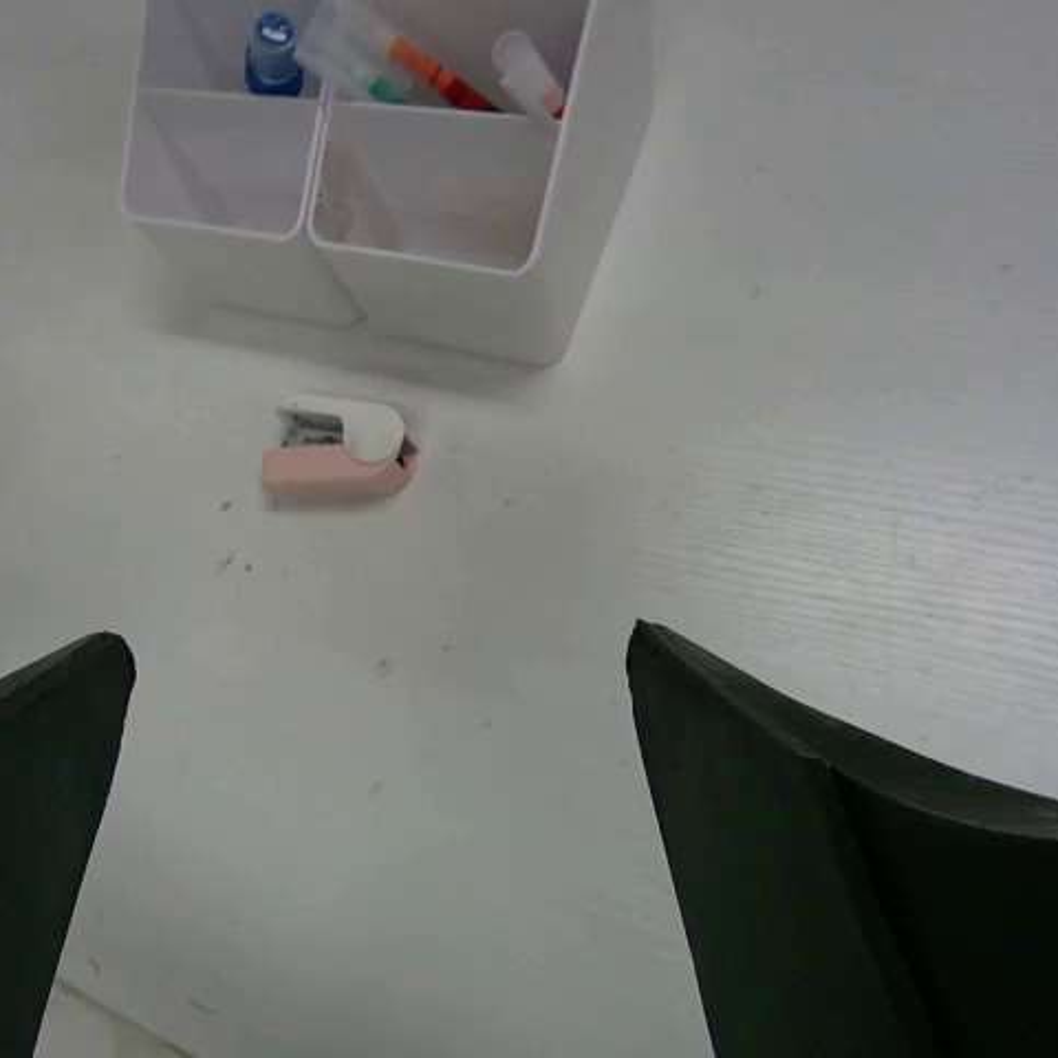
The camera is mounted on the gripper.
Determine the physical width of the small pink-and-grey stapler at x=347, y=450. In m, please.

0.057 m

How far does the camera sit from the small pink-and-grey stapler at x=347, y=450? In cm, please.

35.1 cm

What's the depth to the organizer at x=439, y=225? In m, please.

0.372 m

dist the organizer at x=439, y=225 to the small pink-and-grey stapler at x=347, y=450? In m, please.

0.107 m

